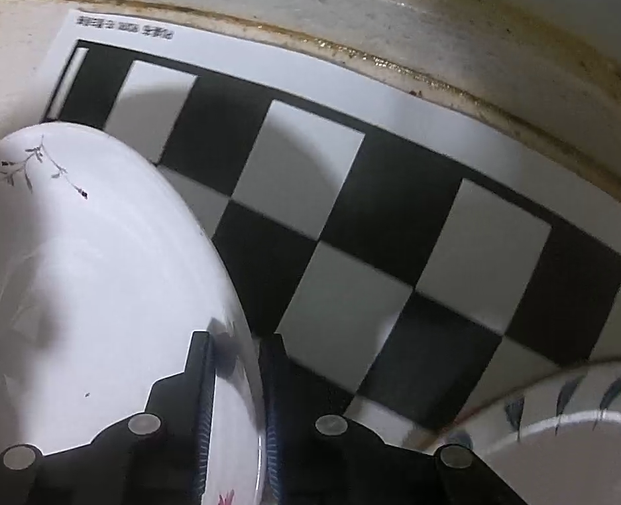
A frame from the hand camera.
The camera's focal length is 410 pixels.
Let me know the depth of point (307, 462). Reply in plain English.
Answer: That's 7.3 cm.
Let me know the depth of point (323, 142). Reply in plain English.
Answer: That's 13.9 cm.
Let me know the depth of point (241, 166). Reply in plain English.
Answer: That's 14.5 cm.
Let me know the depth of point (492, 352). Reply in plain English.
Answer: That's 12.7 cm.
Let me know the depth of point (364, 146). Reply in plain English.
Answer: That's 13.6 cm.
